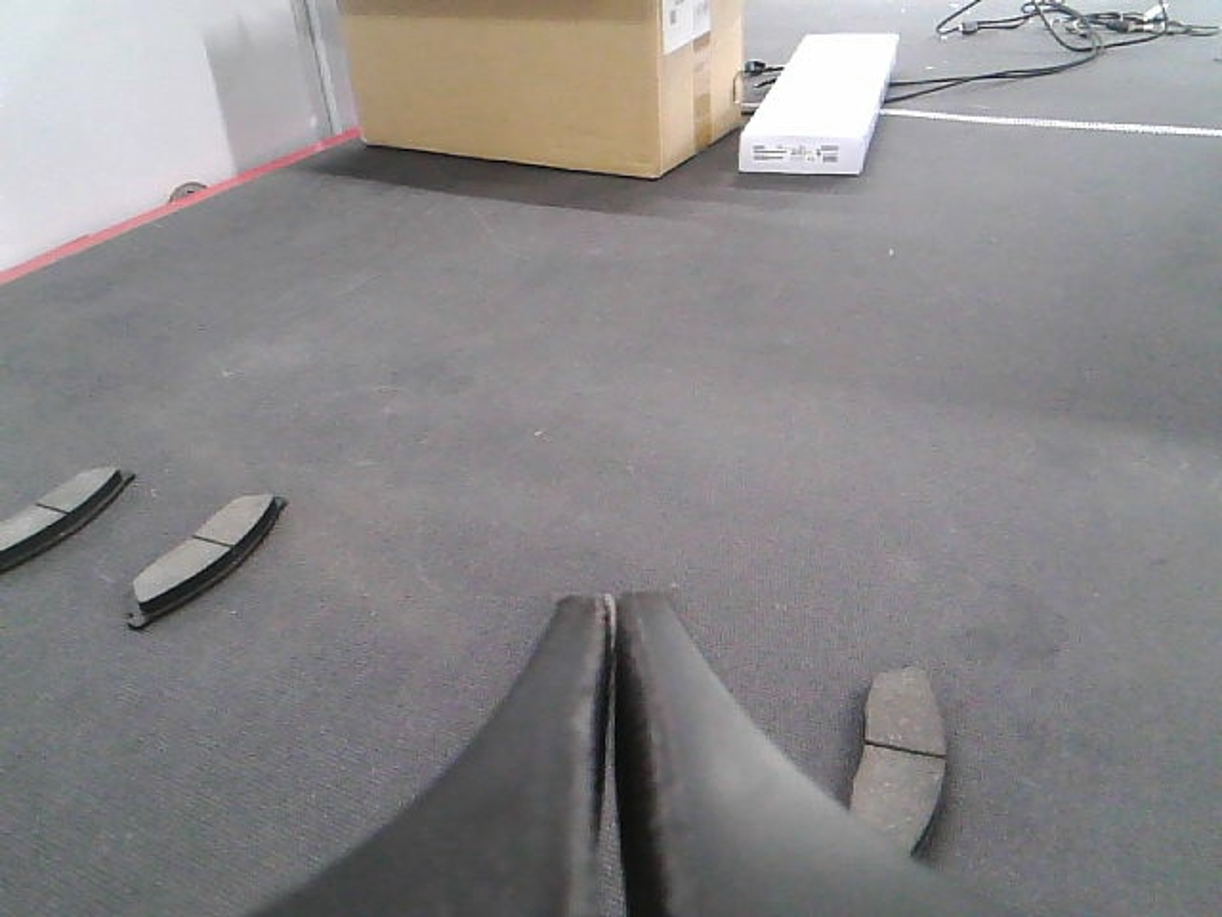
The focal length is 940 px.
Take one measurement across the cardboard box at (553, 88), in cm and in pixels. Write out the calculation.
True span ≈ 49.4 cm
Edge pixels: (354, 88), (734, 88)
Span in the image = 734 - 354 = 380 px
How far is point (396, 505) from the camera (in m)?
0.581
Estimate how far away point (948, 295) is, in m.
0.791
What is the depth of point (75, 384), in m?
0.745
